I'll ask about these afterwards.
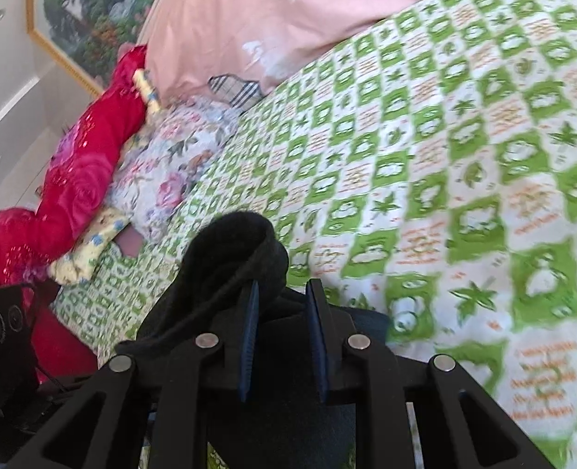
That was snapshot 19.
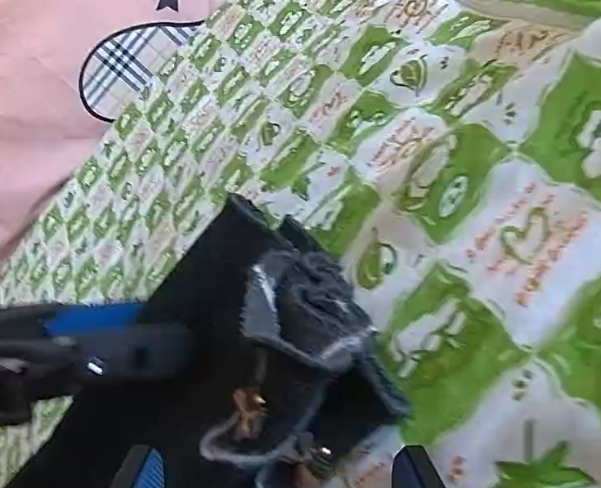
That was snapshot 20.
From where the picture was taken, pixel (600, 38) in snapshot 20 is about 12.2 cm away.
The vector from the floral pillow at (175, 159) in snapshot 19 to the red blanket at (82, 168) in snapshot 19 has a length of 25.8 cm.
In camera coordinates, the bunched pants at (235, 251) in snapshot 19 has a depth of 14.4 cm.
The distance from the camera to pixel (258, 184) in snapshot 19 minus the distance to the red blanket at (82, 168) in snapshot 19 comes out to -16.7 cm.
